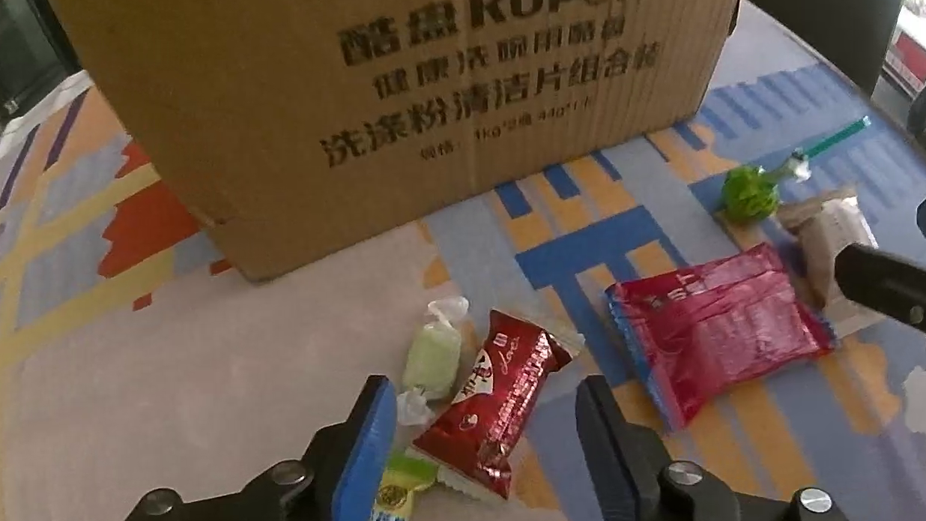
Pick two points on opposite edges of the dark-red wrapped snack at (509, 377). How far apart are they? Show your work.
True size ~ 5.0 cm
Edges: (459, 471), (537, 326)
Apparent size = sqrt((537 - 459)**2 + (471 - 326)**2) = 165 px
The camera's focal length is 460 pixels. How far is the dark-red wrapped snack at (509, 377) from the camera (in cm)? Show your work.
Depth = focal length * true size / apparent size = 460 * 5.0 / 165 = 13.9 cm
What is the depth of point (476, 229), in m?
0.18
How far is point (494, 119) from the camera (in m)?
0.16
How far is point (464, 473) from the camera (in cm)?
12.7
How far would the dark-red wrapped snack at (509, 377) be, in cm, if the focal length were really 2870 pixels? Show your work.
Depth = focal length * true size / apparent size = 2870 * 5.0 / 165 = 87.0 cm
